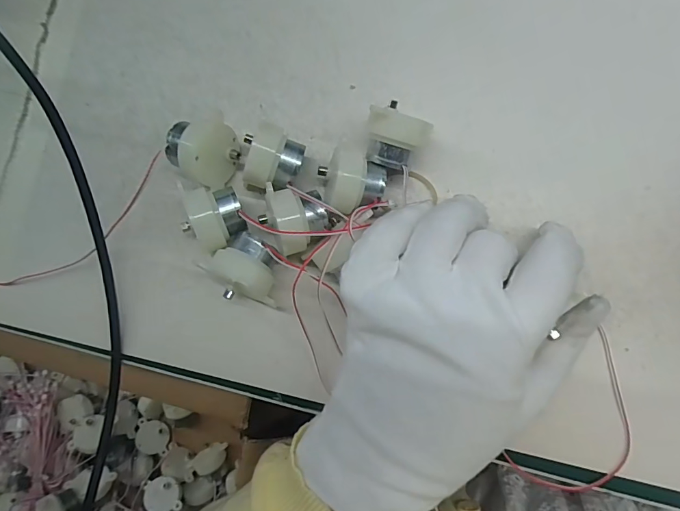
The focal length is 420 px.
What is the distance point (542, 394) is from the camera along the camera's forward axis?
187 millimetres

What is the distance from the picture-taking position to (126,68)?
0.243 m

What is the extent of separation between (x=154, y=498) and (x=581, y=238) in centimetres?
42.2

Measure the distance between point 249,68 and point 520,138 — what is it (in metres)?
0.154

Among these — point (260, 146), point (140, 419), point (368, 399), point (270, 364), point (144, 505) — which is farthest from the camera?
point (140, 419)

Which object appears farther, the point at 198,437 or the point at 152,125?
the point at 198,437

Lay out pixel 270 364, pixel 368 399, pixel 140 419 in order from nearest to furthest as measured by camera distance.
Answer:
pixel 368 399 → pixel 270 364 → pixel 140 419

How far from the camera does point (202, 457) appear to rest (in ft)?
1.416

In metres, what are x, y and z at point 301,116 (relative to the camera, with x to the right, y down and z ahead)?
(-0.021, -0.077, 0.233)

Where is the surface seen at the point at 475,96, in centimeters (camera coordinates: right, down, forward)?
(7.4, -8.6, 22.9)

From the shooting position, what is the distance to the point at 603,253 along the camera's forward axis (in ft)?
0.709

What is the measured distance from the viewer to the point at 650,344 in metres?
0.210

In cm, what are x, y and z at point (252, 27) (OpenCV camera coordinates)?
(-5.0, -13.0, 24.0)

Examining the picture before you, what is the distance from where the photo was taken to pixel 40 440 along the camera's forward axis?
1.297ft

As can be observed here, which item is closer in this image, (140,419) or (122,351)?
(122,351)

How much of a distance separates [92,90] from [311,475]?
0.783ft

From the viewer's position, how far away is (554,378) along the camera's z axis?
190 millimetres

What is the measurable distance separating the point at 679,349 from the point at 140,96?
31.5 cm

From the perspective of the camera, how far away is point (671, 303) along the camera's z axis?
212mm

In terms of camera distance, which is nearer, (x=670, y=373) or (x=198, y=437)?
(x=670, y=373)

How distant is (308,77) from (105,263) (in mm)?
149

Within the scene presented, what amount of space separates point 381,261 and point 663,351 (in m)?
0.152

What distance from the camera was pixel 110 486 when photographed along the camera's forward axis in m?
0.399
